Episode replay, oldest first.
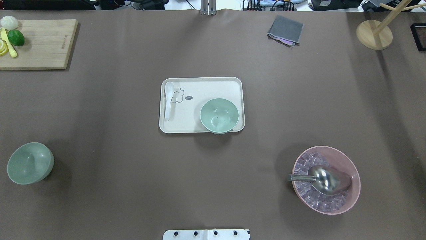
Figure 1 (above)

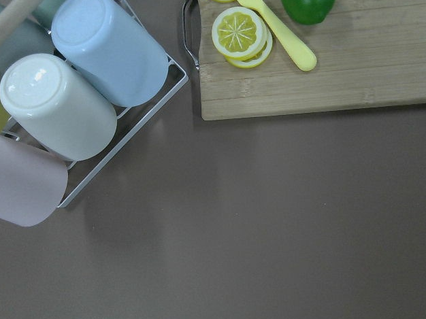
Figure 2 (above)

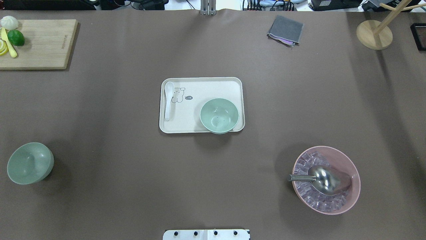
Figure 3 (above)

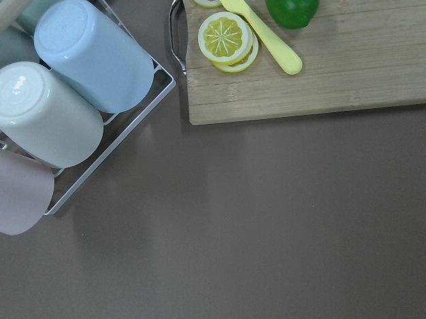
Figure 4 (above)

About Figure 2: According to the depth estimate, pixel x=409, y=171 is 14 inches from the camera.
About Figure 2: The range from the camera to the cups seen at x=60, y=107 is 10 inches.
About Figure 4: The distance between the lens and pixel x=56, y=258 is 15 inches.
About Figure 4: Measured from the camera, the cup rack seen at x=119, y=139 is 15 inches away.
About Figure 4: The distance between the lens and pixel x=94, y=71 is 10 inches.
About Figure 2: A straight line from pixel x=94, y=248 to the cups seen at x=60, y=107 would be 8 inches long.
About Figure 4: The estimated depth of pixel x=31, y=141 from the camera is 10 inches.
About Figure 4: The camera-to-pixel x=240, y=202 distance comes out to 15 inches.
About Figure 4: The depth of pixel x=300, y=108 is 14 inches.
